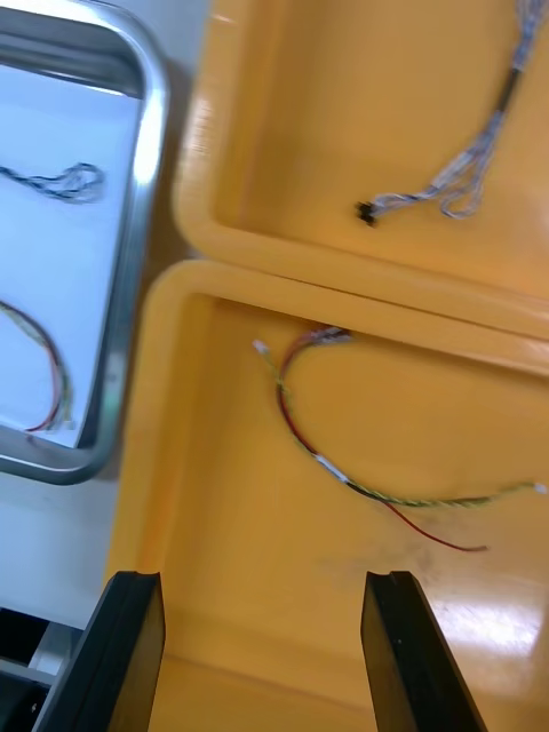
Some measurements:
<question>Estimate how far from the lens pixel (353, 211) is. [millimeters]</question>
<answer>It's 250mm away.</answer>
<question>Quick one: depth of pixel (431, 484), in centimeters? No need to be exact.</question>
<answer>Approximately 28cm.</answer>
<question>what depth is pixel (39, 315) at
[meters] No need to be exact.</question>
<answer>Somewhere near 0.28m.</answer>
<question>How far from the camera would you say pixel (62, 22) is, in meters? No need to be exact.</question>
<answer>About 0.22m.</answer>
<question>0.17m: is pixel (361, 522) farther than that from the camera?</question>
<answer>yes</answer>
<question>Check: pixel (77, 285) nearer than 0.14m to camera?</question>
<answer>no</answer>
